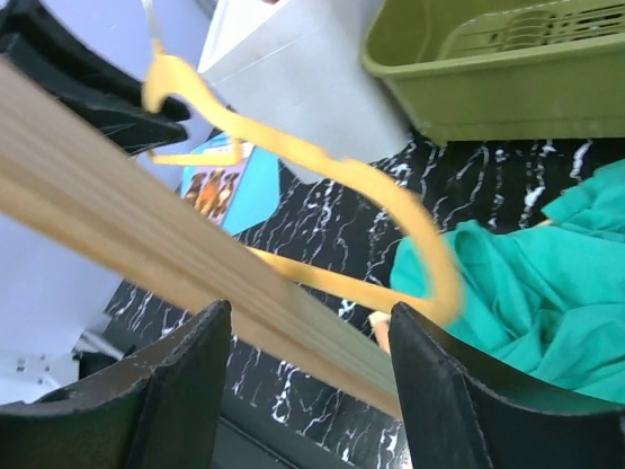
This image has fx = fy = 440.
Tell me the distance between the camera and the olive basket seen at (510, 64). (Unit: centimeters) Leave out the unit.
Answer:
42.2
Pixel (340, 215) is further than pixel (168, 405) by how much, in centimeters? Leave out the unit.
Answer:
58.3
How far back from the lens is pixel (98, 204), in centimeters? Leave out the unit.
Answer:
14.3
